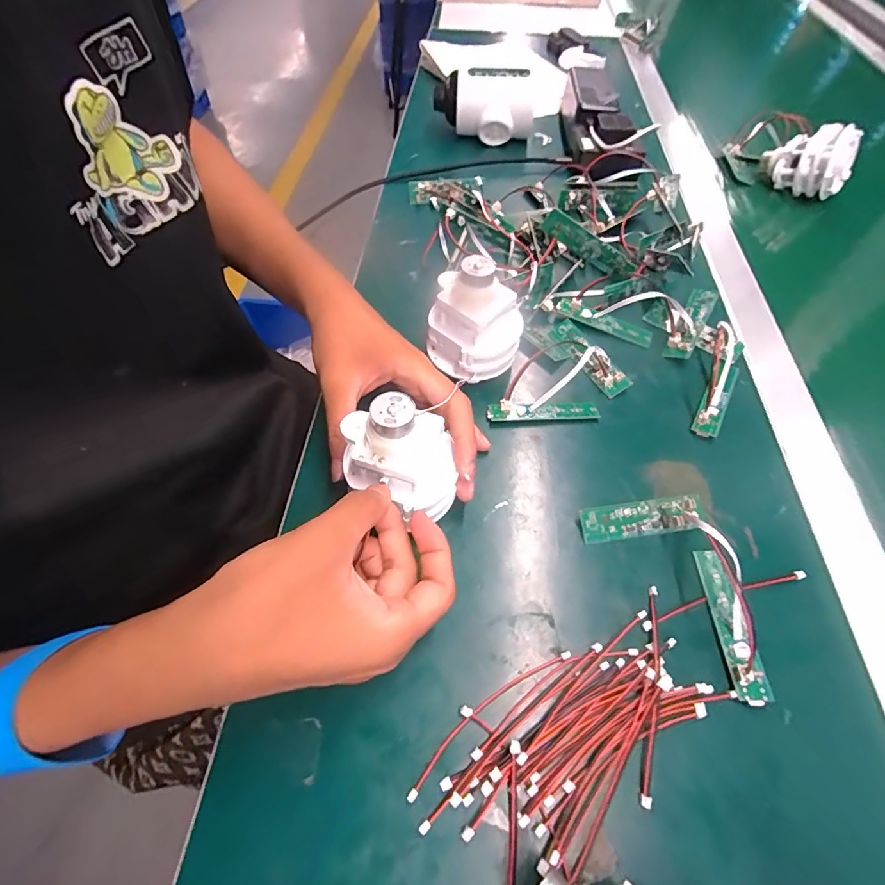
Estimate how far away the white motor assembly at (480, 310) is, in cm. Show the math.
Edge pixels: (475, 253), (475, 383)
True size ~ 9.6 cm
Size in pixels = 383 - 253 = 130 px
Focal length ~ 460 px
Distance = focal length * true size / size in pixels = 460 * 9.6 / 130 = 34.0 cm
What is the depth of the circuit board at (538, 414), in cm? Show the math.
Edge pixels: (485, 411), (597, 409)
True size ~ 8.5 cm
Size in pixels = sqrt((597 - 485)**2 + (411 - 409)**2) = 112 px
Distance = focal length * true size / size in pixels = 460 * 8.5 / 112 = 34.9 cm
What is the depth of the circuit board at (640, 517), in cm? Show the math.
Edge pixels: (579, 528), (700, 510)
True size ~ 7.9 cm
Size in pixels = sqrt((700 - 579)**2 + (528 - 510)**2) = 122 px
Distance = focal length * true size / size in pixels = 460 * 7.9 / 122 = 29.8 cm
